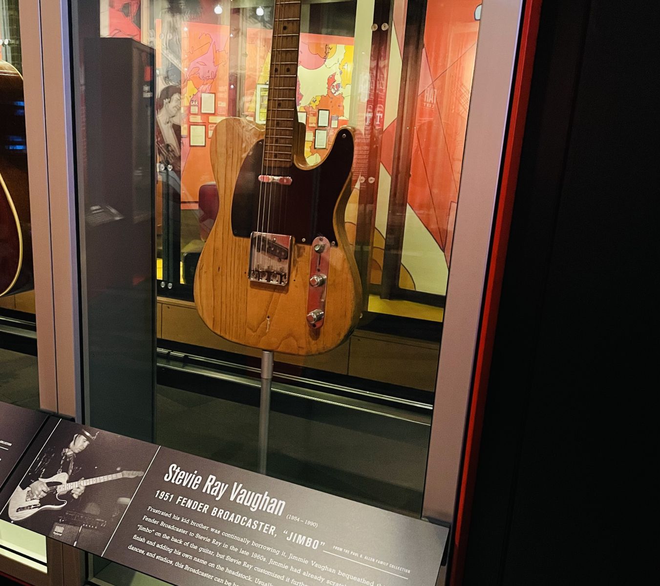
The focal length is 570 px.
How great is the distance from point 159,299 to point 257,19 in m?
0.67

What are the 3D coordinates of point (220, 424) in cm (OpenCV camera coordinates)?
(-27, 33, 143)

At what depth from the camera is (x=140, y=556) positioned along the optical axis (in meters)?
0.93

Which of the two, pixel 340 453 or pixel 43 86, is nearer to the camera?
pixel 43 86

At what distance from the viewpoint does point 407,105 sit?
48.1 inches

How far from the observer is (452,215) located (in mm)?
1240

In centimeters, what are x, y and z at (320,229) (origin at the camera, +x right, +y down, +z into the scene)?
(-2, -13, 114)

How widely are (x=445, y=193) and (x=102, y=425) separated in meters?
0.91

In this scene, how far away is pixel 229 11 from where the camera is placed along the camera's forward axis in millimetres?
1258

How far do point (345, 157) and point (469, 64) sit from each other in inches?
11.9

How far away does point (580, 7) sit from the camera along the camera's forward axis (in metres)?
0.69

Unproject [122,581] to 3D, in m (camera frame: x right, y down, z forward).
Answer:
(-0.46, 0.64, 1.27)

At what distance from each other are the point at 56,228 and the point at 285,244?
17.0 inches

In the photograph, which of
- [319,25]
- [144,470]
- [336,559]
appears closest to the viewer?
[336,559]

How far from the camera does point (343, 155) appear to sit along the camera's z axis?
3.71 feet

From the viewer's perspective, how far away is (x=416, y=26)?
1188 millimetres

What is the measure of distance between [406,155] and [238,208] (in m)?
0.38

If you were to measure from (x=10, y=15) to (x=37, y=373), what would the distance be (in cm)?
71

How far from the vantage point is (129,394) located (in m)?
1.35

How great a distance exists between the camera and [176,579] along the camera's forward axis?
0.89 metres

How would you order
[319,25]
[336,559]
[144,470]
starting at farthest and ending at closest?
[319,25] → [144,470] → [336,559]

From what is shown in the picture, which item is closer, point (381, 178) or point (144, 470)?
point (144, 470)

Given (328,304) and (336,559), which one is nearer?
(336,559)
